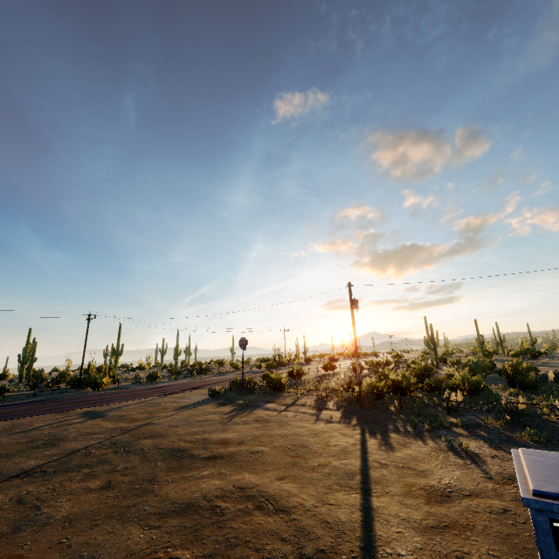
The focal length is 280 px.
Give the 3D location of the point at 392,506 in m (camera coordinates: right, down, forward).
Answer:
(2.64, 5.29, 6.52)

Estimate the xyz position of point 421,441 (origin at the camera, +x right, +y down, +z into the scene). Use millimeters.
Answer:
(5515, 6295, 10859)

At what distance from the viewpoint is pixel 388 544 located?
206 inches

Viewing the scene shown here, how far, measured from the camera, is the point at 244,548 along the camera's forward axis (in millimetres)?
5258

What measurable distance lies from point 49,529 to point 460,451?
39.3 ft

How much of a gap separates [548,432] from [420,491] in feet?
28.7

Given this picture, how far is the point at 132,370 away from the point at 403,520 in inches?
2681

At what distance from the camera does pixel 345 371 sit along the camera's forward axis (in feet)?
141

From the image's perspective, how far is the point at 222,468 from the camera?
29.1 ft

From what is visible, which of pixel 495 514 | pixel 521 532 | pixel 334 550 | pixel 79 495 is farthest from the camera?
pixel 79 495

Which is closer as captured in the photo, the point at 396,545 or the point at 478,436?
the point at 396,545

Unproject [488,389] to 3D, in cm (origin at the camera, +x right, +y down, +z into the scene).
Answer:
(1547, 811, 2067)

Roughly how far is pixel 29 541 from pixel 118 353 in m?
49.9

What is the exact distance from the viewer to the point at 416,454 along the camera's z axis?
31.6ft

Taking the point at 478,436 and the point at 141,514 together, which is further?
the point at 478,436

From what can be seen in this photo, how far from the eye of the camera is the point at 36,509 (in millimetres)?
6879

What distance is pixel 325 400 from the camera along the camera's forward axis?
19.9m

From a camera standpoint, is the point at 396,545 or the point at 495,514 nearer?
the point at 396,545

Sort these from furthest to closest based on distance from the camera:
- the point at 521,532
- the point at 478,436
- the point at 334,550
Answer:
the point at 478,436, the point at 521,532, the point at 334,550

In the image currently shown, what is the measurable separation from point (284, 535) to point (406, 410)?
13.0 meters

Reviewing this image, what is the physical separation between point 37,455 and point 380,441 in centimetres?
1306

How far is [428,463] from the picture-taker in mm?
8844

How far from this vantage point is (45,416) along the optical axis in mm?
17016
